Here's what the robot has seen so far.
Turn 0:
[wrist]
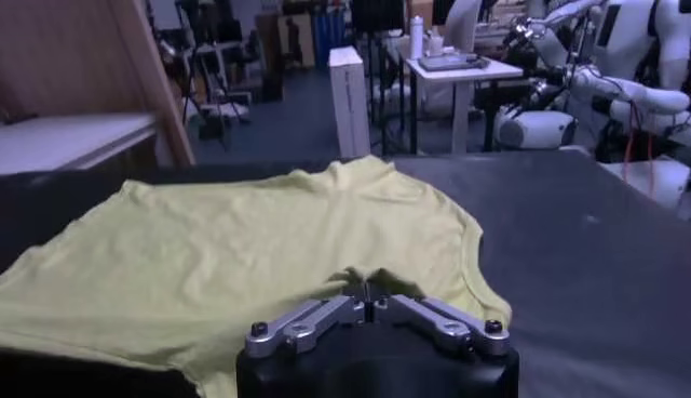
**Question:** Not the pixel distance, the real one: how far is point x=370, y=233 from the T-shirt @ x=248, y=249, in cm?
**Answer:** 15.0cm

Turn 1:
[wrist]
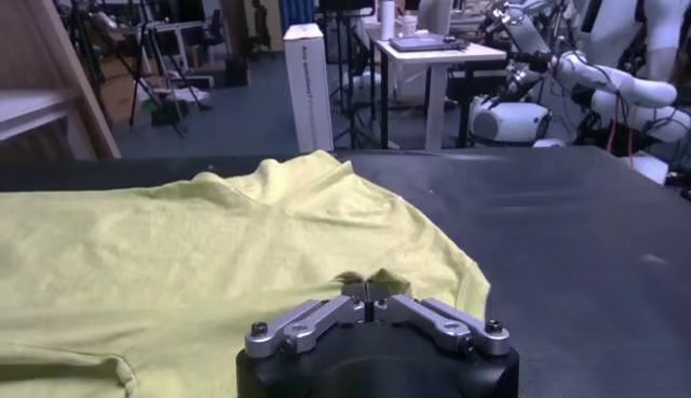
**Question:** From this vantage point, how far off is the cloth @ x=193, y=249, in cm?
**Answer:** 32.1cm

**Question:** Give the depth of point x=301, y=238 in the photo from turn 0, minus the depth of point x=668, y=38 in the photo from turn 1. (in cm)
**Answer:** -81.3cm

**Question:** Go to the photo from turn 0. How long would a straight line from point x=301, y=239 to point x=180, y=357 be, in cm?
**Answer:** 19.0cm

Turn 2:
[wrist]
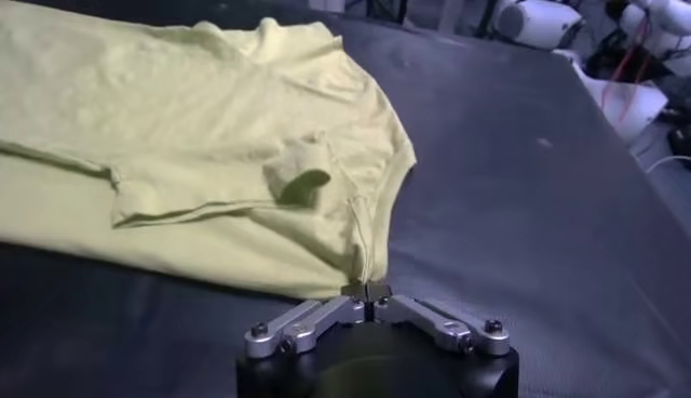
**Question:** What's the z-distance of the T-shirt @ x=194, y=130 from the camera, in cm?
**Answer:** 33.3cm

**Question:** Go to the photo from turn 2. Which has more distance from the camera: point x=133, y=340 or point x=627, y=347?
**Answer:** Point x=627, y=347

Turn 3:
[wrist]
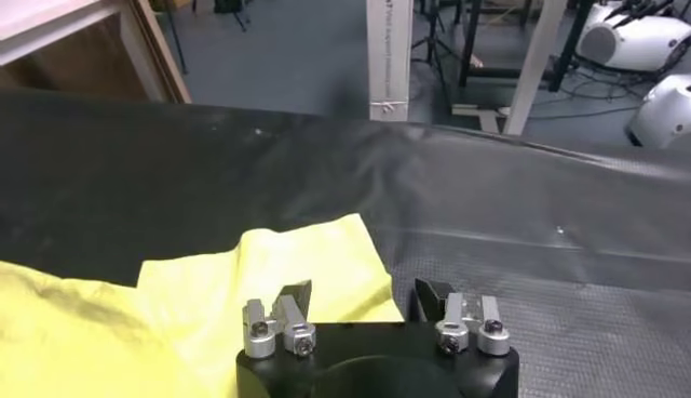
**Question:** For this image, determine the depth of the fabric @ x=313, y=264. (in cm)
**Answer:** 25.1cm

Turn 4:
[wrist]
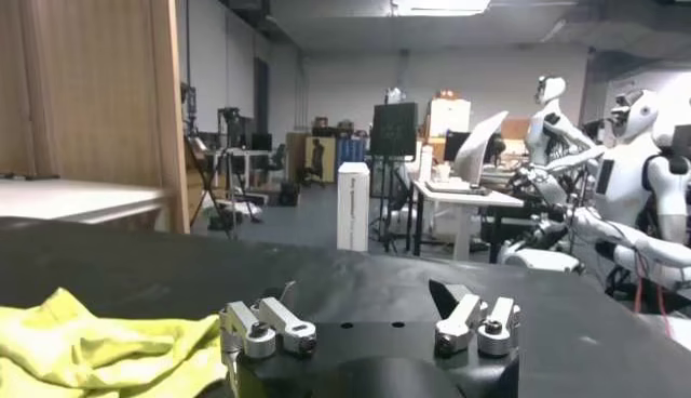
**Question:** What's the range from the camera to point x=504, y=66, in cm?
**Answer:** 704.7cm

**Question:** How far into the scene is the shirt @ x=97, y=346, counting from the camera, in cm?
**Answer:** 28.9cm

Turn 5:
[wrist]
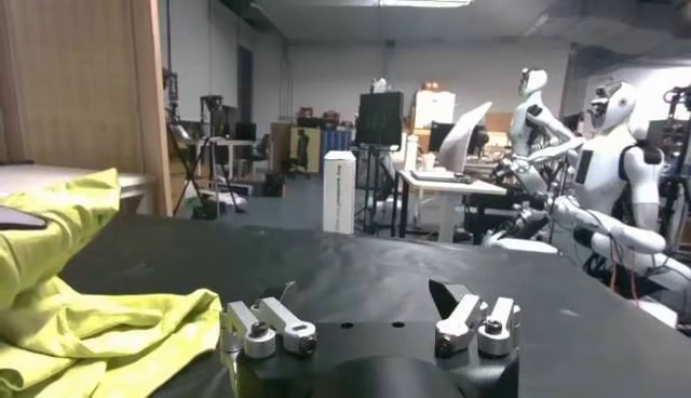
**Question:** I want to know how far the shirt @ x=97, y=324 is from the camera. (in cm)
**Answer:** 29.3cm

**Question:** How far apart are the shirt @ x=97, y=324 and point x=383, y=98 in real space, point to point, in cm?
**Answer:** 211.6cm

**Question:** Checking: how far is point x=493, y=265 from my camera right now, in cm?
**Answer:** 54.0cm

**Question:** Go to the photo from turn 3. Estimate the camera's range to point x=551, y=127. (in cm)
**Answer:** 170.4cm

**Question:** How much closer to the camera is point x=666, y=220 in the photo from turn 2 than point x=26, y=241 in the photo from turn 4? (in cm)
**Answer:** 27.2cm

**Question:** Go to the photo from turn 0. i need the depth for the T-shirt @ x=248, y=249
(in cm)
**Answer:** 43.2cm

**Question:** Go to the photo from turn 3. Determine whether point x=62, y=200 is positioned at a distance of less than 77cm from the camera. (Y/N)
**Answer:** Y

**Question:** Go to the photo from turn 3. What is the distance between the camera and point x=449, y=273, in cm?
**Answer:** 24.3cm

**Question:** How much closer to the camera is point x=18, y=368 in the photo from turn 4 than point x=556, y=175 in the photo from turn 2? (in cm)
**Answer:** 9.7cm

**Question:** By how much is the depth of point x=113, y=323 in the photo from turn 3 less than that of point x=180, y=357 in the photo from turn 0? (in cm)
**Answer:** 7.7cm

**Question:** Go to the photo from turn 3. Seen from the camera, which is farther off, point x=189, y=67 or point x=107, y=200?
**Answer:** Point x=189, y=67

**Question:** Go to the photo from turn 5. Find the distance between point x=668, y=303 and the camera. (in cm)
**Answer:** 174.7cm

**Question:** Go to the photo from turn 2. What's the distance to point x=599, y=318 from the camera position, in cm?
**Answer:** 27.0cm

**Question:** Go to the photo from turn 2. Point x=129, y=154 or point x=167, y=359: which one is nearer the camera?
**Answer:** Point x=167, y=359

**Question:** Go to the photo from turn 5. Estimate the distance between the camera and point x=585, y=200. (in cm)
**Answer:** 169.7cm

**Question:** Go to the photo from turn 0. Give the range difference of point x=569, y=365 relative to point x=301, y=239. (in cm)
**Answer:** -17.4cm

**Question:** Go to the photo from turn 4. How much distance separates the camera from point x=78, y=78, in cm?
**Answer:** 150.8cm

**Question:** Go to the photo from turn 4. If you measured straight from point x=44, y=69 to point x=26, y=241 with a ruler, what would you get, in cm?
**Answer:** 131.6cm

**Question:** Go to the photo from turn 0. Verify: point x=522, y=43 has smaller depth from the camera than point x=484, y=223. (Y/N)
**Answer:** N

